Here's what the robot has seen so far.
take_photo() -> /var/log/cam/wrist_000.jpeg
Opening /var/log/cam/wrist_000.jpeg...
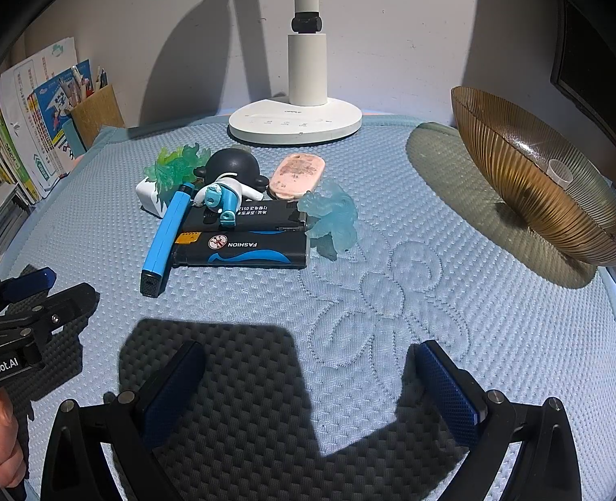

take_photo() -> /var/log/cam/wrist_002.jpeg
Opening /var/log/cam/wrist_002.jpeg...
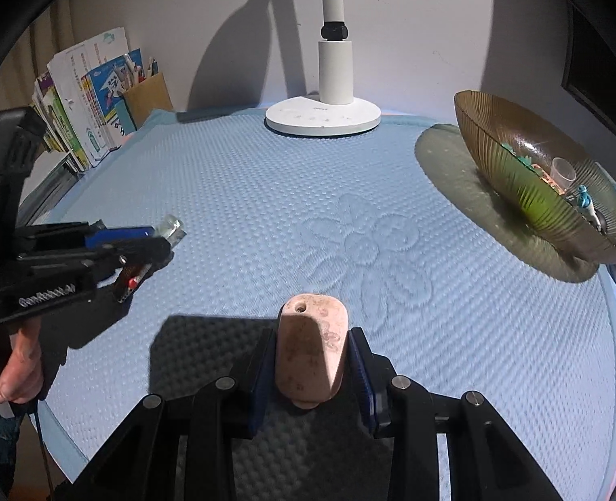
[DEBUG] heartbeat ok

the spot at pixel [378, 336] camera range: 0.123 meters
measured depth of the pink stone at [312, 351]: 0.106 meters
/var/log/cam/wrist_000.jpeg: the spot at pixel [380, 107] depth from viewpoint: 0.334 meters
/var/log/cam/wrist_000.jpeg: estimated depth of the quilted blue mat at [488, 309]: 0.115 meters
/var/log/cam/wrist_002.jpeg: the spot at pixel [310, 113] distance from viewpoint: 0.291 meters
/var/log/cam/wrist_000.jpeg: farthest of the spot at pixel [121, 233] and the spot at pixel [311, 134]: the spot at pixel [311, 134]
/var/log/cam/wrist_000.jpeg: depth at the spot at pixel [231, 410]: 0.088 meters
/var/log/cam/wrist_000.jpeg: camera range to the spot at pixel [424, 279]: 0.130 meters
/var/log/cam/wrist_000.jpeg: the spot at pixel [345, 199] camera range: 0.141 meters
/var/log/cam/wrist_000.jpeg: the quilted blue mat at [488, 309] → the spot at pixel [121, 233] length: 0.267 meters
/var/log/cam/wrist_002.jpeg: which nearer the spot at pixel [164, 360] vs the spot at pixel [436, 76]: the spot at pixel [164, 360]
